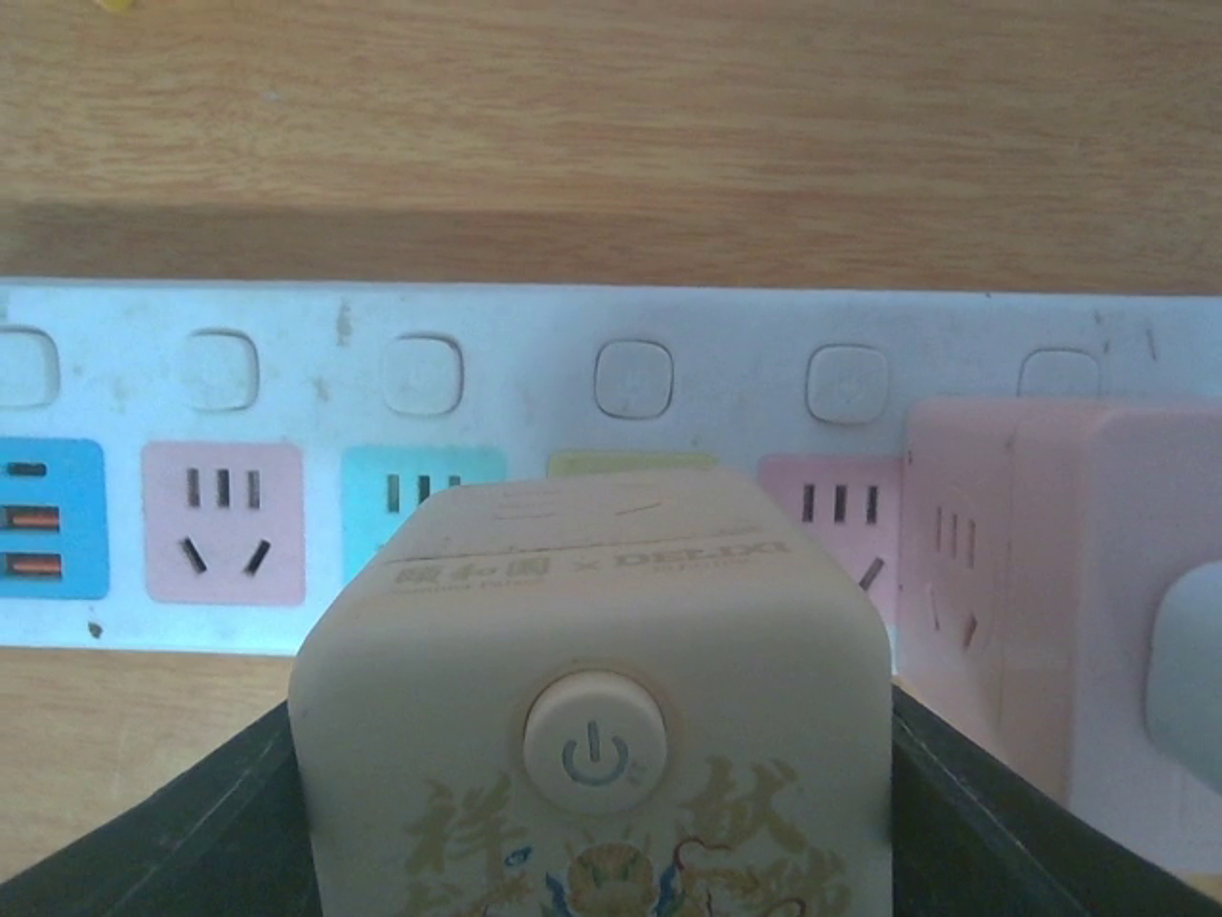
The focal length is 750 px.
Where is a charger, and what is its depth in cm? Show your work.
Pixel: (596, 696)
Edge pixels: (289, 693), (888, 693)
Apparent size = 888 - 289 = 599 px
Physical size ~ 5.5 cm
Depth = focal length * physical size / apparent size = 750 * 5.5 / 599 = 6.9 cm
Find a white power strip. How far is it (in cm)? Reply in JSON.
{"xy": [302, 409], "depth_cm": 15.0}
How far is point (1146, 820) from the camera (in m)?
0.092
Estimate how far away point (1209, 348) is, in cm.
14.2
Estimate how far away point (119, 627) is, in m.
0.156
